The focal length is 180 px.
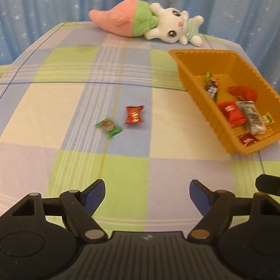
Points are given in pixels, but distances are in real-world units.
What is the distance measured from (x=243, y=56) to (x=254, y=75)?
26.6cm

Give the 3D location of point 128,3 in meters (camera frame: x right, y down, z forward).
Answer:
(-0.041, -0.412, 0.434)

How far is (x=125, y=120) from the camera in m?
0.323

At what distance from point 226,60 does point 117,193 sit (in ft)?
1.373

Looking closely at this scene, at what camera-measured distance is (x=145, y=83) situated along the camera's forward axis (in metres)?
0.387

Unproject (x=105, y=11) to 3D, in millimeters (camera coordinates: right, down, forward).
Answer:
(-122, -428, 485)

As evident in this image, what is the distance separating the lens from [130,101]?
0.350 meters

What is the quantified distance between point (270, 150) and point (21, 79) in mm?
613

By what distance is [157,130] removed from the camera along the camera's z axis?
0.317m

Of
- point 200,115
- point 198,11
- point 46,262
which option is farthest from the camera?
point 198,11

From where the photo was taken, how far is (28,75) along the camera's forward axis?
388 millimetres

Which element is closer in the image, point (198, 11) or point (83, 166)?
point (83, 166)

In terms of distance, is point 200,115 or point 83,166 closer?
point 83,166

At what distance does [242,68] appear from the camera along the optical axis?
1.263 ft

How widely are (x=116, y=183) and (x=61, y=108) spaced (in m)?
0.188

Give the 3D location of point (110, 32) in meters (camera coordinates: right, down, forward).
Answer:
(-0.105, -0.371, 0.541)

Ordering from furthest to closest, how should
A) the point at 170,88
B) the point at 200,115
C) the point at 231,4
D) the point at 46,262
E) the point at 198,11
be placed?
the point at 198,11 → the point at 231,4 → the point at 170,88 → the point at 200,115 → the point at 46,262

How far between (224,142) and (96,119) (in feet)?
0.763

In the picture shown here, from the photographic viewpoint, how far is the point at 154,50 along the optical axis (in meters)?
0.477

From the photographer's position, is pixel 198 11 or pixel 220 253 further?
pixel 198 11

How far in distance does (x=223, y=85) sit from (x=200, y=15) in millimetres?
488

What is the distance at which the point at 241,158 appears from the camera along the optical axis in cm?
29.3

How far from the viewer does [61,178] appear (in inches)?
9.90
